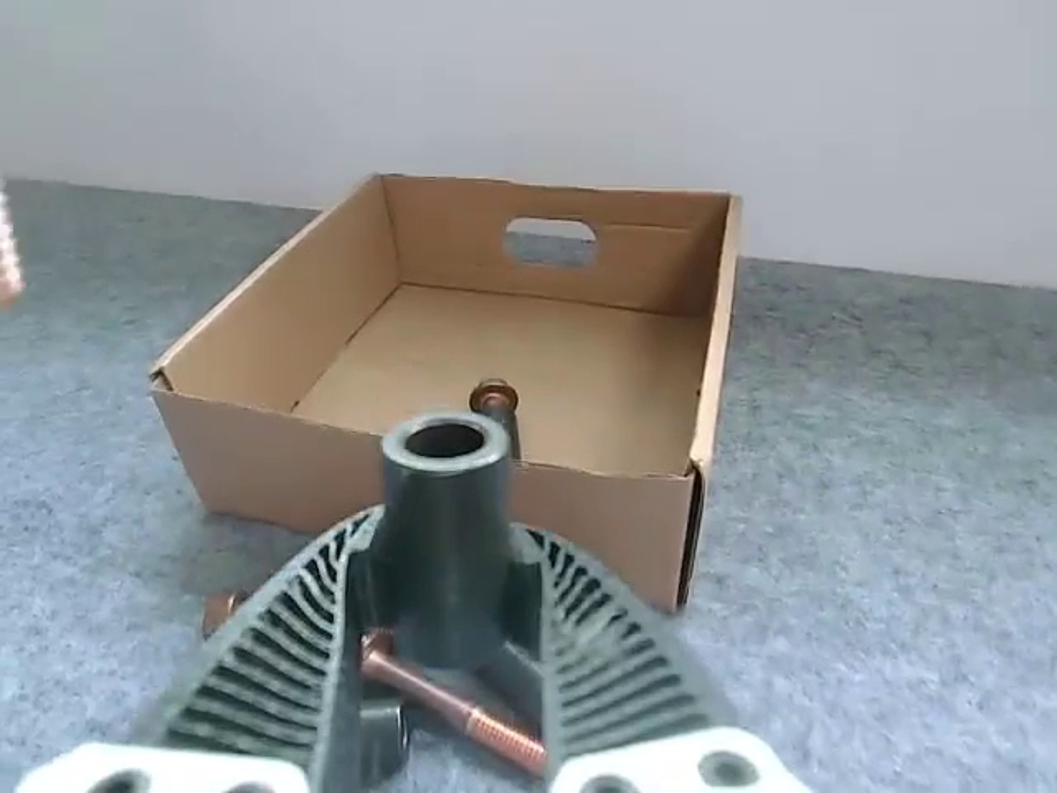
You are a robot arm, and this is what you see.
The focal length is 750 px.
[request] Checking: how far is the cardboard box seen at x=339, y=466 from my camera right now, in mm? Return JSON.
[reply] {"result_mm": 236}
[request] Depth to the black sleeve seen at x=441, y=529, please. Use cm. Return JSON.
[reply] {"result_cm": 10.1}
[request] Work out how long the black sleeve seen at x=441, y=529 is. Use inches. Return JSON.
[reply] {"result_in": 1.5}
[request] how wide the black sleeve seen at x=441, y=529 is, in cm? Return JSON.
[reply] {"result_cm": 2.0}
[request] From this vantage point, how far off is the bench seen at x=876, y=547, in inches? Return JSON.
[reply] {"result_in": 10.3}
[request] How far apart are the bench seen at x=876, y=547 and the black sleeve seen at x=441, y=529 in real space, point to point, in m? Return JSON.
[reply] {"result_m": 0.214}
